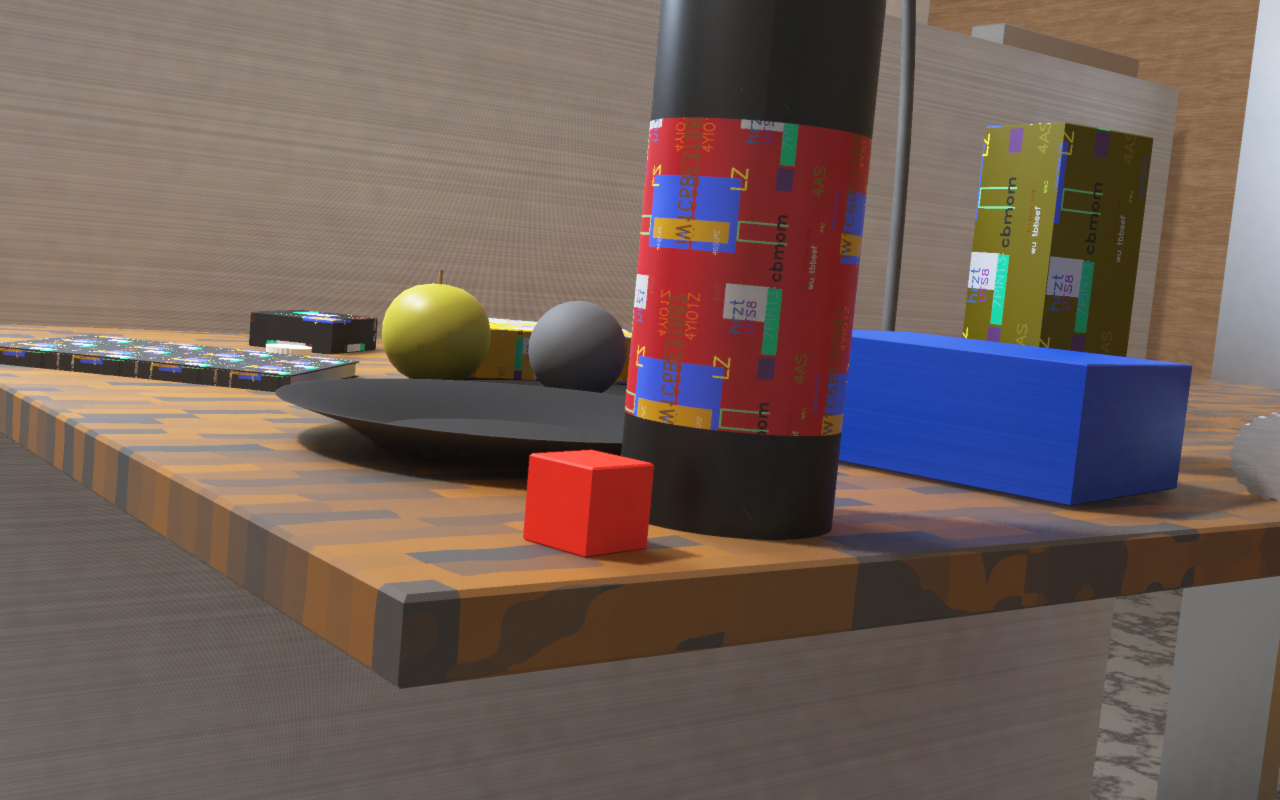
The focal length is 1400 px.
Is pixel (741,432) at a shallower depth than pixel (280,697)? yep
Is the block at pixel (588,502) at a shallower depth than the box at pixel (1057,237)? yep
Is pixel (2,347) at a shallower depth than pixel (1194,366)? yep
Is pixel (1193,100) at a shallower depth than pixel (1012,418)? nope
